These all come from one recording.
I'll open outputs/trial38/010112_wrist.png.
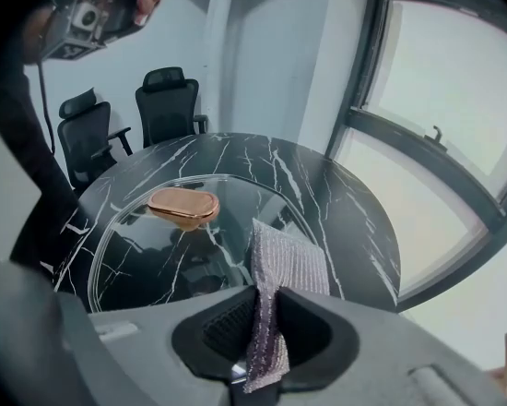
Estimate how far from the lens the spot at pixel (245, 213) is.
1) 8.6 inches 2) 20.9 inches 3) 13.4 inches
1)
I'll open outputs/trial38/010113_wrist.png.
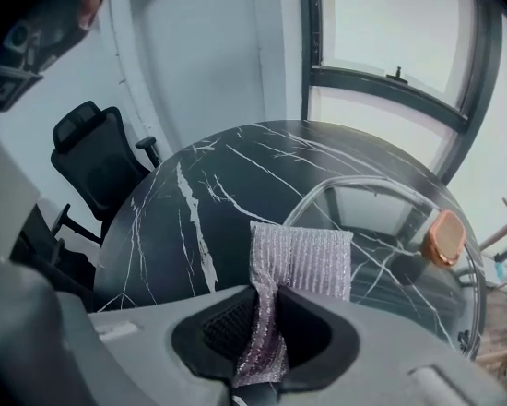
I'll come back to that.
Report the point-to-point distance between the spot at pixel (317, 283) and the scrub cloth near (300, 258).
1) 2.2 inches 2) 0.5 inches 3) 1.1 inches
3)
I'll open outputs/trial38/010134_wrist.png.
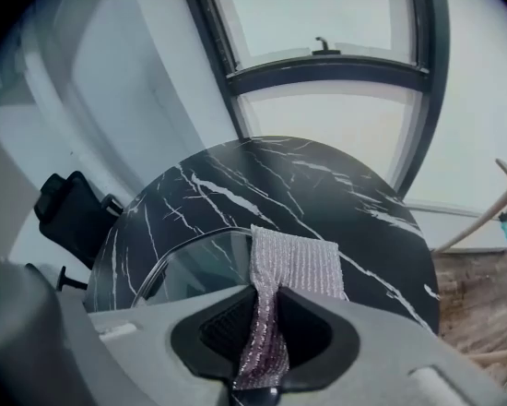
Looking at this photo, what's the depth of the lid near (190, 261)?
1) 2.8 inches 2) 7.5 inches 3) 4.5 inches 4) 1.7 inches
2)
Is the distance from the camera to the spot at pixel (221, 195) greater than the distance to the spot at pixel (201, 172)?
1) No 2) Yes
1)
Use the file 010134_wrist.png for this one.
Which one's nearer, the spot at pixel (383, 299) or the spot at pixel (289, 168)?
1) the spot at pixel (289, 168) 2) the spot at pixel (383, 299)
2)
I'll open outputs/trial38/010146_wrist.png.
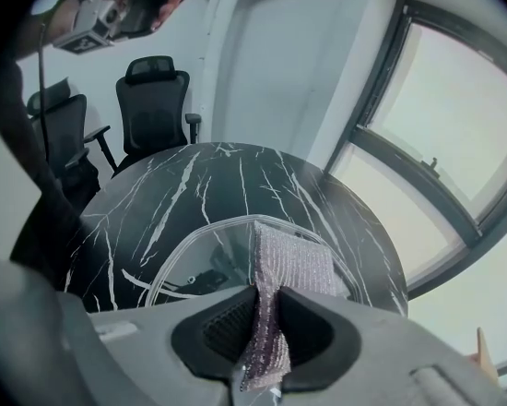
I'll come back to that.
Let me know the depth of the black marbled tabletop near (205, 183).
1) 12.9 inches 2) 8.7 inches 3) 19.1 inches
1)
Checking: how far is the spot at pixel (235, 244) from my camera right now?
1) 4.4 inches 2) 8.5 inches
2)
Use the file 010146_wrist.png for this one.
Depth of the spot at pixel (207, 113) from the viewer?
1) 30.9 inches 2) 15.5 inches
1)
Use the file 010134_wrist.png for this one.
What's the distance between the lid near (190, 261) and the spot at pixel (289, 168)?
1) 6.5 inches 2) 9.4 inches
2)
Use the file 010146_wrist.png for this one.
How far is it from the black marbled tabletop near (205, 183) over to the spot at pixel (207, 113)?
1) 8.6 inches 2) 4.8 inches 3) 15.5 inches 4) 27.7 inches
4)
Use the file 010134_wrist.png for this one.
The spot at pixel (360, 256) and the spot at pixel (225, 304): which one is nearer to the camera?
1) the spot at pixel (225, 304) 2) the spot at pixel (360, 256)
1)
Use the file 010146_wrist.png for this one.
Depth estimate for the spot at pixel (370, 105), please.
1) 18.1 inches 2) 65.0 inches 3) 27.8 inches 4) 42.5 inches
1)
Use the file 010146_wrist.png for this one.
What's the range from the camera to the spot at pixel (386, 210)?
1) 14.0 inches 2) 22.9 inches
2)
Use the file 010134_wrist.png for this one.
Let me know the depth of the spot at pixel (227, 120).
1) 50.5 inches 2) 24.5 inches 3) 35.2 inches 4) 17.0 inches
2)
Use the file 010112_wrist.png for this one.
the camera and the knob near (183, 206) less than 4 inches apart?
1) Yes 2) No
2)
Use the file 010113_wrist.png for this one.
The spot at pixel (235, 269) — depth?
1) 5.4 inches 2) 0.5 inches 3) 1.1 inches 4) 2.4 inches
1)
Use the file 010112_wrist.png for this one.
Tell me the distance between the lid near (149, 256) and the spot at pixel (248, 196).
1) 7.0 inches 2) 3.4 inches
1)
